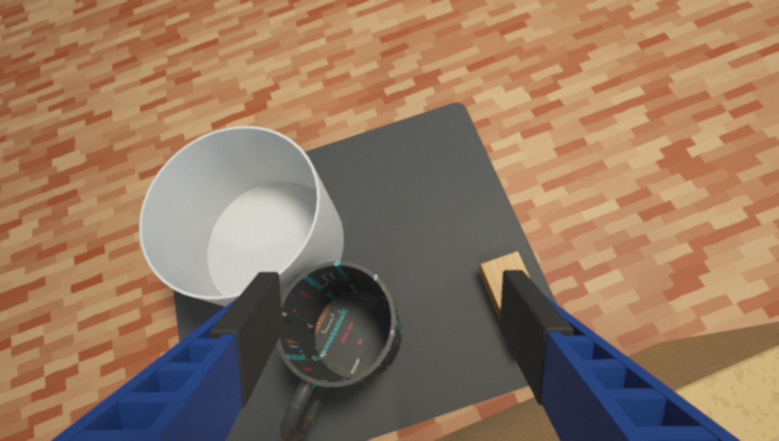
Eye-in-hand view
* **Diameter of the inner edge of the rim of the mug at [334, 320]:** 0.07 metres
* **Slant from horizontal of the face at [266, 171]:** 89°
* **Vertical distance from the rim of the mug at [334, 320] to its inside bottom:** 0.07 metres
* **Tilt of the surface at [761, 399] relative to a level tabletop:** 0°
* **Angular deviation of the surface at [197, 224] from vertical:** 2°
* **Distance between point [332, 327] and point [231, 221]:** 0.14 metres
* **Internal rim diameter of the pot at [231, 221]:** 0.12 metres
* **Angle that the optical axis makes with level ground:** 68°
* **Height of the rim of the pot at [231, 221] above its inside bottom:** 0.09 metres
